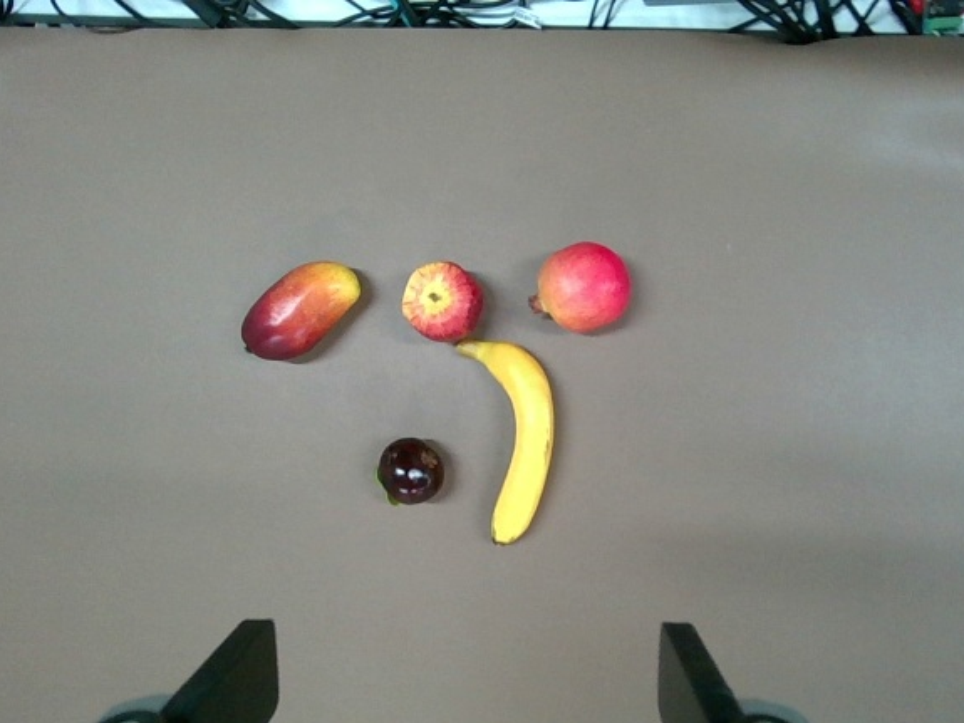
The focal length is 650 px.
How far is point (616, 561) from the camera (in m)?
0.60
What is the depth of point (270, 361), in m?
0.65
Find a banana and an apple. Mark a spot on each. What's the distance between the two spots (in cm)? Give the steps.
Banana: at (523, 378), depth ≈ 57.5 cm
Apple: at (441, 297), depth ≈ 55.2 cm
Gap in the image plane ≈ 9.7 cm
Depth gap = 57.5 - 55.2 = 2.3 cm
Total distance = √(gap in the image plane² + depth gap²) = √(9.7² + 2.3²) = 10.0 cm
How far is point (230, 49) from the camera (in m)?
0.64
